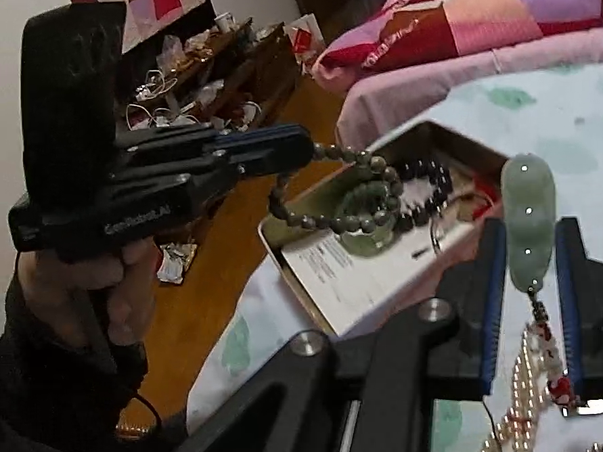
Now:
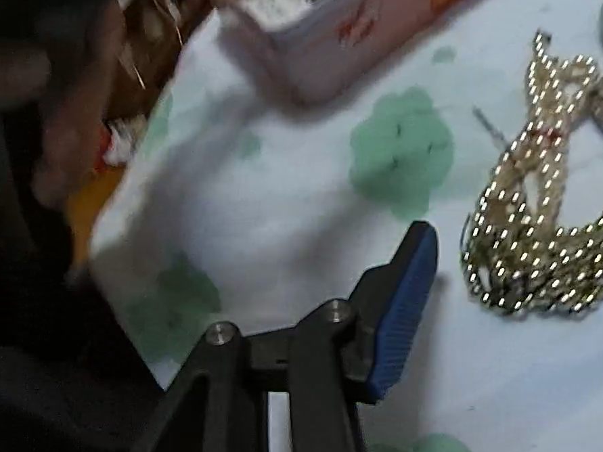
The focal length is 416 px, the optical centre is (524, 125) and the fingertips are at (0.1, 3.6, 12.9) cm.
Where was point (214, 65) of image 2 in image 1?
[278, 310]
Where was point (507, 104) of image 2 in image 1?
[498, 391]
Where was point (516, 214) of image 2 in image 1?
out of view
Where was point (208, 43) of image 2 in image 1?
[271, 284]
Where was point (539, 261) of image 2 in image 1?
out of view
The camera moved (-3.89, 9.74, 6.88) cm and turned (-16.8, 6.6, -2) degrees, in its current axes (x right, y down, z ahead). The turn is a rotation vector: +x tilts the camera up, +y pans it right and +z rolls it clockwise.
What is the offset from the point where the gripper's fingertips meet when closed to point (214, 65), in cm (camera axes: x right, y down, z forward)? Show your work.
Same point in image 1: (278, 310)
Lens distortion: too large to triangulate
Depth by eye ≈ 20.1 cm
Right of the camera ≈ -19.0 cm
Down from the camera ≈ -3.7 cm
From the fingertips = (right, down, depth) − fingertips = (-19.0, -3.7, 20.1) − (0.1, 3.6, 12.9) = (-19.1, -7.3, 7.2) cm
Is that point where the fingertips would close? no
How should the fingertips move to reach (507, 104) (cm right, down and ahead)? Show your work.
Same point in image 1: (498, 391)
Lens distortion: too large to triangulate
Depth by eye ≈ 17.6 cm
Right of the camera = (x − centre x) × depth / focal length = (507 − 524) × 17.6 / 416 = -0.7 cm
Down from the camera = (y − centre y) × depth / focal length = (104 − 125) × 17.6 / 416 = -0.9 cm
From the fingertips = (right, down, depth) − fingertips = (-0.7, -0.9, 17.6) − (0.1, 3.6, 12.9) = (-0.8, -4.5, 4.7) cm
Is that point where the fingertips would close? no
